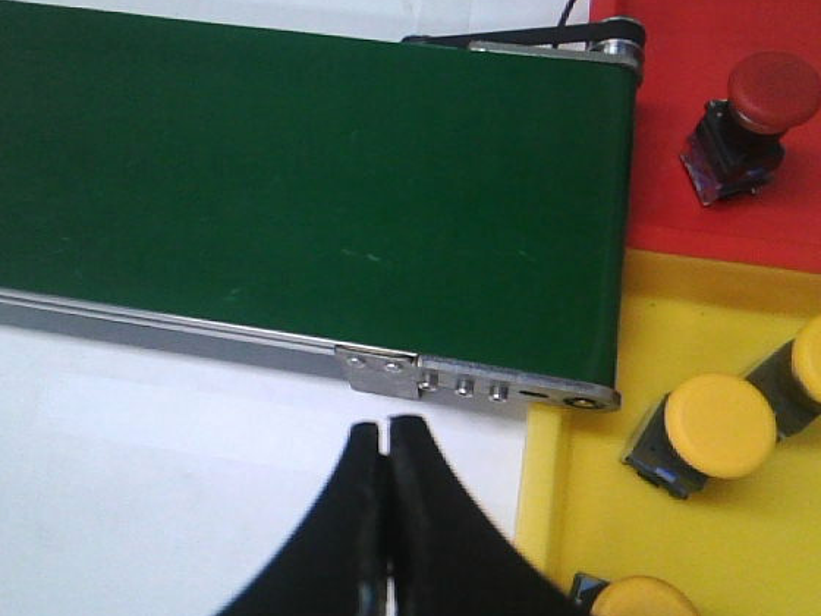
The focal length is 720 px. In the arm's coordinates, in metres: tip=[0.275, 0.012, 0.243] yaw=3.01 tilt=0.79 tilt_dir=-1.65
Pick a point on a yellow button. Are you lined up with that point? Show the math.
Yellow button: pixel (717, 417)
Going straight down, the gripper lands at: (428, 566)
Gap right in the picture: about 0.108 m
Gap up in the picture: about 0.045 m
Picture right, in the arm's axes = (cos(yaw), sin(yaw)) = (cos(3.01), sin(3.01)) = (-0.991, 0.131)
Picture up, in the arm's axes = (-sin(yaw), cos(yaw)) = (-0.131, -0.991)
Move = gap right * picture right + gap up * picture up = 0.108 * (-0.991, 0.131) + 0.045 * (-0.131, -0.991) = (-0.113, -0.030) m
New position = tip + move = (0.275, 0.012) + (-0.113, -0.030) = (0.162, -0.018) m
Distance to move = sqrt((-0.113)^2 + (-0.030)^2) = 0.117 m
Lined up (within 0.02 m)? 0.117 >= 0.02, so no
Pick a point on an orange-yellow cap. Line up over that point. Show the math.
Orange-yellow cap: pixel (645, 610)
Going straight down, the gripper lands at: (428, 566)
Gap right in the picture: about 0.073 m
Gap up in the picture: about -0.019 m
Picture right, in the arm's axes = (cos(yaw), sin(yaw)) = (cos(3.01), sin(3.01)) = (-0.991, 0.131)
Picture up, in the arm's axes = (-sin(yaw), cos(yaw)) = (-0.131, -0.991)
Move = gap right * picture right + gap up * picture up = 0.073 * (-0.991, 0.131) + (-0.019) * (-0.131, -0.991) = (-0.070, 0.028) m
New position = tip + move = (0.275, 0.012) + (-0.070, 0.028) = (0.205, 0.040) m
Distance to move = sqrt((-0.070)^2 + 0.028^2) = 0.075 m
Already lined up (within 0.02 m)? 0.075 >= 0.02, so no
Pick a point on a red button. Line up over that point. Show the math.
Red button: pixel (776, 94)
Going straight down, the gripper lands at: (428, 566)
Gap right in the picture: about 0.157 m
Gap up in the picture: about 0.179 m
Picture right, in the arm's axes = (cos(yaw), sin(yaw)) = (cos(3.01), sin(3.01)) = (-0.991, 0.131)
Picture up, in the arm's axes = (-sin(yaw), cos(yaw)) = (-0.131, -0.991)
Move = gap right * picture right + gap up * picture up = 0.157 * (-0.991, 0.131) + 0.179 * (-0.131, -0.991) = (-0.179, -0.157) m
New position = tip + move = (0.275, 0.012) + (-0.179, -0.157) = (0.096, -0.145) m
Distance to move = sqrt((-0.179)^2 + (-0.157)^2) = 0.238 m
Already lined up (within 0.02 m)? 0.238 >= 0.02, so no
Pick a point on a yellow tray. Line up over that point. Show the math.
Yellow tray: pixel (760, 546)
Going straight down, the gripper lands at: (428, 566)
Gap right in the picture: about 0.143 m
Gap up in the picture: about 0.006 m
Picture right, in the arm's axes = (cos(yaw), sin(yaw)) = (cos(3.01), sin(3.01)) = (-0.991, 0.131)
Picture up, in the arm's axes = (-sin(yaw), cos(yaw)) = (-0.131, -0.991)
Move = gap right * picture right + gap up * picture up = 0.143 * (-0.991, 0.131) + 0.006 * (-0.131, -0.991) = (-0.142, 0.013) m
New position = tip + move = (0.275, 0.012) + (-0.142, 0.013) = (0.133, 0.025) m
Distance to move = sqrt((-0.142)^2 + 0.013^2) = 0.143 m
Already lined up (within 0.02 m)? 0.143 >= 0.02, so no
